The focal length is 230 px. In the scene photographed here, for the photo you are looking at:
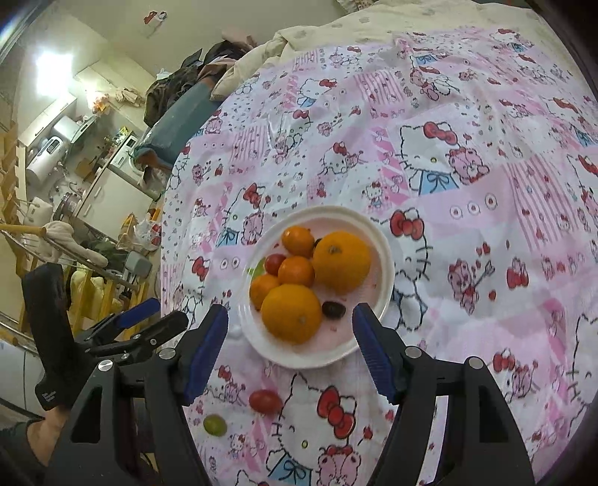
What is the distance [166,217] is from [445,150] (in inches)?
22.19

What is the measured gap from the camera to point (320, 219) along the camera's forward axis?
0.974 feet

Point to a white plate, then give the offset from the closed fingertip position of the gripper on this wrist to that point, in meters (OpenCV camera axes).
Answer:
[385,269], offset (0.094, -0.016, 0.088)

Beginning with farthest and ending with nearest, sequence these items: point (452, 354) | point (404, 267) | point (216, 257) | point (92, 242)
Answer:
point (92, 242)
point (216, 257)
point (404, 267)
point (452, 354)

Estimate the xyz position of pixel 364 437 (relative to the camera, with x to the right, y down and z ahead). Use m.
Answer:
(0.070, 0.174, 0.153)

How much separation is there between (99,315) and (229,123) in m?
1.659

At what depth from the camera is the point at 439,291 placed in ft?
0.607

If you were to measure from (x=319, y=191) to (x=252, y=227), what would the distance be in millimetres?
121

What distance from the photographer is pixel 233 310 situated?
0.997 ft

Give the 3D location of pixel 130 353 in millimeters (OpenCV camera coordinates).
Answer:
(-112, 73, 121)

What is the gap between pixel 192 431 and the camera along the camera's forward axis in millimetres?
241

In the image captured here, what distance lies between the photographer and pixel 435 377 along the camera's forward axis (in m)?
0.058

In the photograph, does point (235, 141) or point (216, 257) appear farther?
point (235, 141)

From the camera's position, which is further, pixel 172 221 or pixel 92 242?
pixel 92 242

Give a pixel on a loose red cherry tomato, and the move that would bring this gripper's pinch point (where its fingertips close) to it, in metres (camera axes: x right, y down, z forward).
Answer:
(265,401), offset (-0.028, 0.131, 0.085)

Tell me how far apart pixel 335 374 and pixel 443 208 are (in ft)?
0.683

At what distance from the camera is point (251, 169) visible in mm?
458

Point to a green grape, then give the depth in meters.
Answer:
(215, 424), 0.221 meters

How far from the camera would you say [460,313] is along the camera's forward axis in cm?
16.8

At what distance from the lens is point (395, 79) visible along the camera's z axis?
0.315 m
